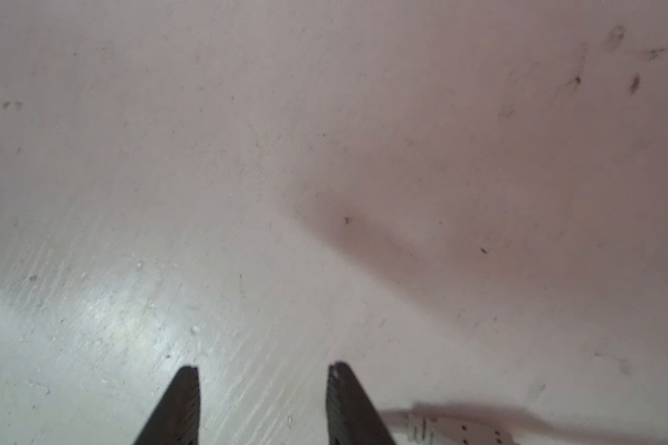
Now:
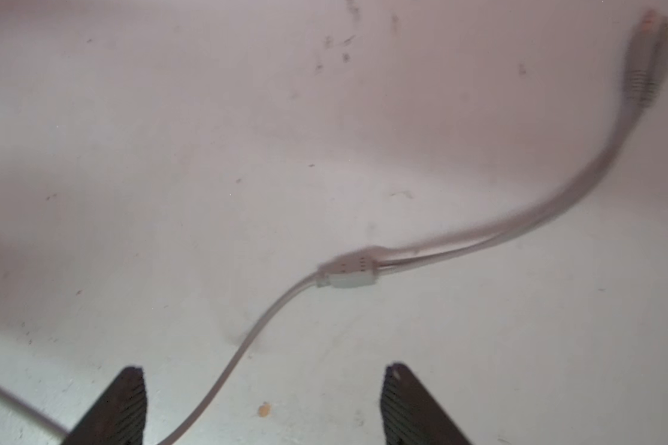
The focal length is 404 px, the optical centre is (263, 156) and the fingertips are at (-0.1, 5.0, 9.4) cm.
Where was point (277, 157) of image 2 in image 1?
[431, 212]
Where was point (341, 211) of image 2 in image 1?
[502, 345]
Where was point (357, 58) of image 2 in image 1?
[652, 94]
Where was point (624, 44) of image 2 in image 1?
out of view
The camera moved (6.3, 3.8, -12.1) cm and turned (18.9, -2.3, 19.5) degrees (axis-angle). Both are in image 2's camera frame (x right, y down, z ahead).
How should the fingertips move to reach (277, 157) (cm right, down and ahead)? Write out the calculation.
Same point in image 1: (431, 212)
Lens distortion: small
Without the rotation = (431, 212) rotated by (-18.9, 2.3, -19.5) degrees = (499, 287)
Disparity in x = 499 - 277 = 222 px
Pixels from centre = 499 - 263 = 236 px
Depth = (focal length * move right - pixels from centre * move ahead) / disparity = (404 * 6.3 - 236 * (-12.1)) / 222 = (2545.2 - (-2855.6)) / 222 = 5400.8 / 222 = 24.3 cm
Right of the camera = (x - centre x) * depth / focal length = (277 - 263) * 24.3 / 404 = 0.8 cm
Down from the camera = (y - centre y) * depth / focal length = (157 - 156) * 24.3 / 404 = 0.1 cm
From the fingertips = (right, down, depth) - fingertips = (0.8, 0.1, 24.3) - (-0.1, 5.0, 9.4) = (0.9, -4.9, 14.9) cm
Is that point where the fingertips would close? no
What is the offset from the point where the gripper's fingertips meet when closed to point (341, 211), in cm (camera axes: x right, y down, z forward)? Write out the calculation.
Same point in image 1: (502, 345)
Lens distortion: small
Without the rotation = (502, 345) rotated by (-18.9, 2.3, -19.5) degrees = (666, 422)
Disparity in x = 666 - 341 = 325 px
Pixels from centre = 666 - 263 = 403 px
Depth = (focal length * move right - pixels from centre * move ahead) / disparity = (404 * 6.3 - 403 * (-12.1)) / 325 = (2545.2 - (-4876.3)) / 325 = 7421.5 / 325 = 22.8 cm
Right of the camera ≈ 4.4 cm
Down from the camera ≈ 2.9 cm
From the fingertips = (right, down, depth) - fingertips = (4.4, 2.9, 22.8) - (-0.1, 5.0, 9.4) = (4.5, -2.1, 13.4) cm
Is that point where the fingertips would close? no
